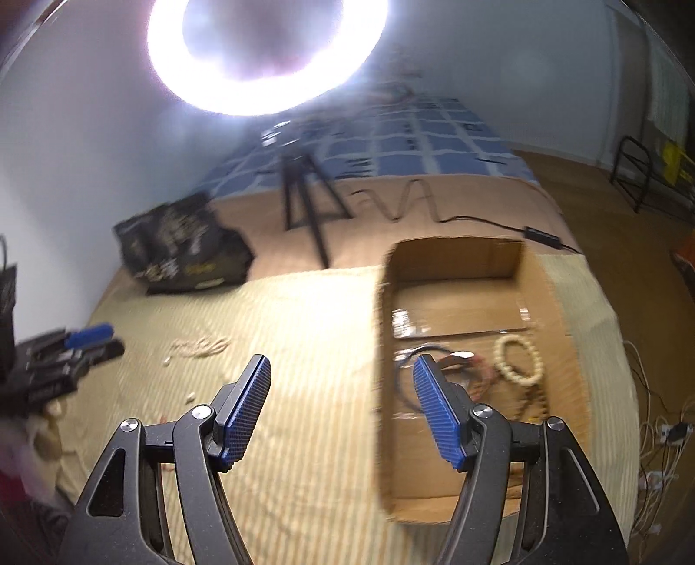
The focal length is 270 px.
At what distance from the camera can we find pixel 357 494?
18.5 centimetres

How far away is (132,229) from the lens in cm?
32.6

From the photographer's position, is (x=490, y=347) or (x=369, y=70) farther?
(x=369, y=70)

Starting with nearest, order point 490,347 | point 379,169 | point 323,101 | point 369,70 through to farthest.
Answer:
point 490,347 < point 379,169 < point 369,70 < point 323,101

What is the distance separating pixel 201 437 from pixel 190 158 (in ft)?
3.151

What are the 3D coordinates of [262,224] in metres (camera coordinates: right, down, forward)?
(-0.151, -0.123, 0.483)

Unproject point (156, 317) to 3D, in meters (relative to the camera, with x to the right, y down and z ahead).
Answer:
(-0.309, 0.047, 0.367)

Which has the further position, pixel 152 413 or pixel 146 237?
pixel 146 237

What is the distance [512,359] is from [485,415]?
0.682 feet

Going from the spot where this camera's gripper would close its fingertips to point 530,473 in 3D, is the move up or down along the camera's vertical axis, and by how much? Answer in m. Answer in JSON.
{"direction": "down", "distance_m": 0.021}

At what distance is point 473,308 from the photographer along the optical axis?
0.275 meters

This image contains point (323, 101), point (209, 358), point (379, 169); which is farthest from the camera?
point (323, 101)

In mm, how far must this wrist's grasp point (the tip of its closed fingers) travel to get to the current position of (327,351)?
160

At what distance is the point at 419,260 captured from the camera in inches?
11.54

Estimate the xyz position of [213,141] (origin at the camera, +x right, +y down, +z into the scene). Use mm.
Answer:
(-497, -570, 829)

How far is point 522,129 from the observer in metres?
1.141

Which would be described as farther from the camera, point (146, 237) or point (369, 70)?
point (369, 70)

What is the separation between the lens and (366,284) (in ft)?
1.098

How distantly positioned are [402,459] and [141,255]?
0.465 m

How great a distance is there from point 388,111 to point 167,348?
3.513 feet

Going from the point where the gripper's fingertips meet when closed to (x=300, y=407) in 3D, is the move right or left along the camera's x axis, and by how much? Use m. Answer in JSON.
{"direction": "left", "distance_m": 0.043}

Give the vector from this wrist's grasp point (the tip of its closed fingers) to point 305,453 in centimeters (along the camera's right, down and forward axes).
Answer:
(-3.5, 11.8, 8.8)

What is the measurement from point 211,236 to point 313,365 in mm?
215

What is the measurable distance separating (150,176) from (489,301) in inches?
34.03

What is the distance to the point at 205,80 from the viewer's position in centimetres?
20.5

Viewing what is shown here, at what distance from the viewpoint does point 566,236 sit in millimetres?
329

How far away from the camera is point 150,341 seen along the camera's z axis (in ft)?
1.113
